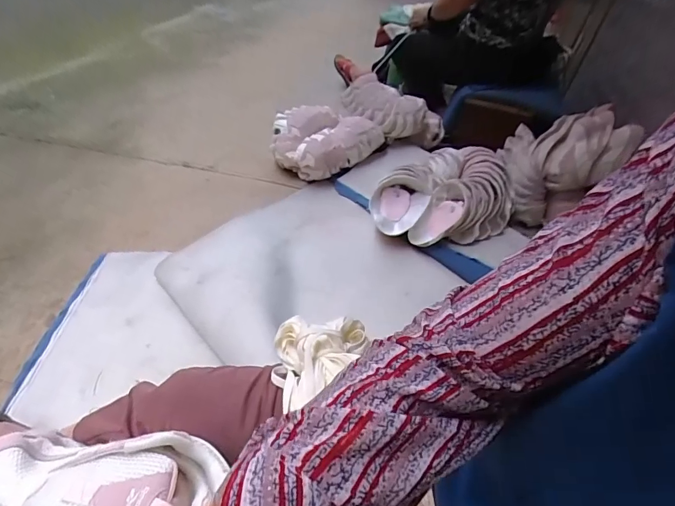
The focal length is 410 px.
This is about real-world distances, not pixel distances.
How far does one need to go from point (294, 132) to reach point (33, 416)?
3.606 feet

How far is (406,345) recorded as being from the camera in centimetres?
21.7

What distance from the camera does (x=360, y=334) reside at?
18.09 inches

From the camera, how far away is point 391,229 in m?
1.15

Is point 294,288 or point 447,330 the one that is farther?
point 294,288

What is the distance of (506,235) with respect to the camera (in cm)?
123.8

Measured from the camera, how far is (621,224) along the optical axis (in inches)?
7.11

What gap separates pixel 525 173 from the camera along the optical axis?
134.8cm

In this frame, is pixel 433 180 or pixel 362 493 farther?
pixel 433 180

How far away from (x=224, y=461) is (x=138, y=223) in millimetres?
1030

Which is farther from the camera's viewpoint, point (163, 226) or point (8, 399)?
point (163, 226)

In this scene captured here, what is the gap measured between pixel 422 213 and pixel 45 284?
3.186ft

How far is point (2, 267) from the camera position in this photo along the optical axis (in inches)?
38.80

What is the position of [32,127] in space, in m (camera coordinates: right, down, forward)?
(-1.176, -0.485, 1.584)

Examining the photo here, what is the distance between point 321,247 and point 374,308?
22.1 centimetres

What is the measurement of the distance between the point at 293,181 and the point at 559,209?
2.930ft

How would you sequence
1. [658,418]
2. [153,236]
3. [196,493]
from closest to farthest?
1. [658,418]
2. [196,493]
3. [153,236]

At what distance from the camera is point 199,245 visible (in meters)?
1.02

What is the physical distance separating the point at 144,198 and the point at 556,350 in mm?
1339

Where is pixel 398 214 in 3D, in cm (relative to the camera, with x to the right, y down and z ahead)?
(17.7, -11.2, 118.8)

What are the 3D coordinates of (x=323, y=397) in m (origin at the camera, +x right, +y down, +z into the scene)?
(-0.007, 0.073, 0.207)

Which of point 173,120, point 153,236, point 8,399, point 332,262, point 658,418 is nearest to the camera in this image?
point 658,418

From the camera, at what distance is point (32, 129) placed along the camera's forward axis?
1572mm
